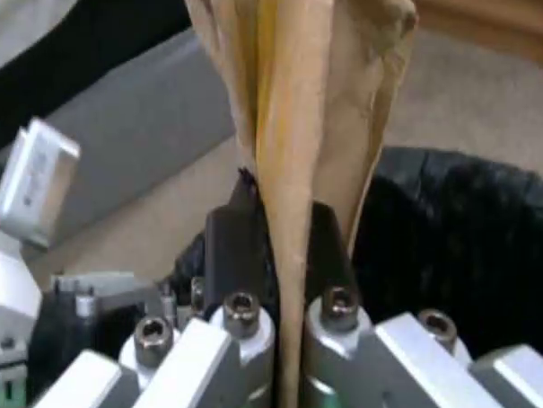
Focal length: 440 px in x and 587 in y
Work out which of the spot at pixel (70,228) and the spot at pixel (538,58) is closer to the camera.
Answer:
spot at pixel (70,228)
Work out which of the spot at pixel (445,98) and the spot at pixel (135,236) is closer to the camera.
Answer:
spot at pixel (135,236)
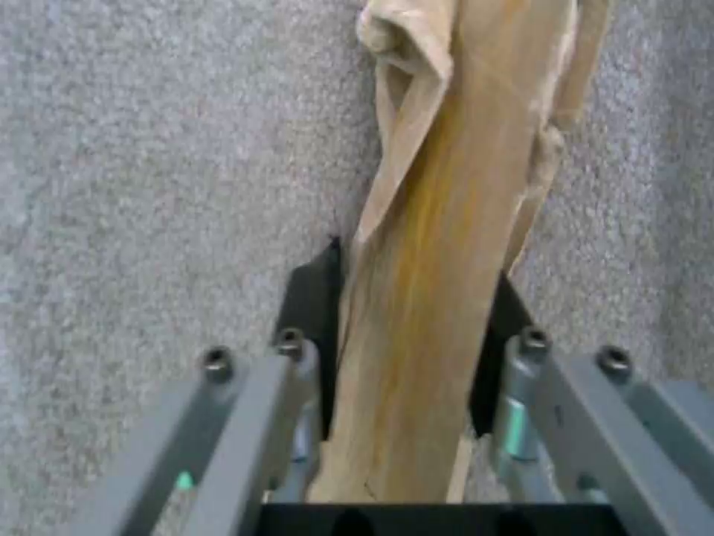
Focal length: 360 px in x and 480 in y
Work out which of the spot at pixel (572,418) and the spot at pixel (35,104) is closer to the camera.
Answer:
spot at pixel (572,418)
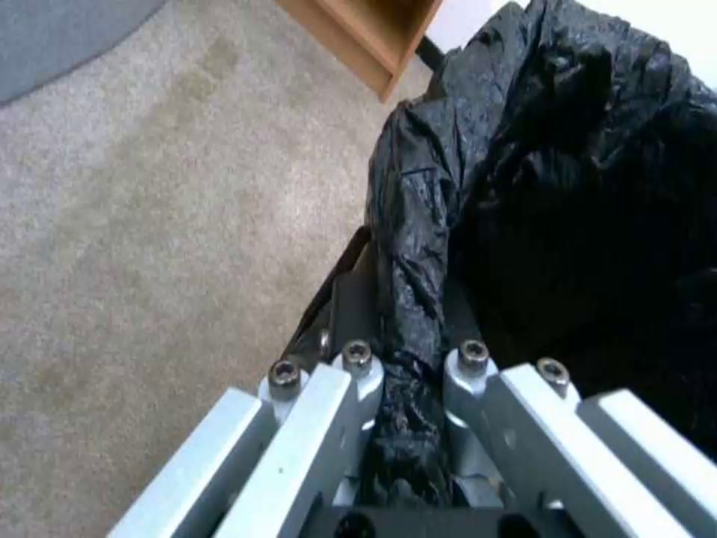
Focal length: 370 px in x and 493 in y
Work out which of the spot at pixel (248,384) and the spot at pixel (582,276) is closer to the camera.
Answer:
spot at pixel (582,276)
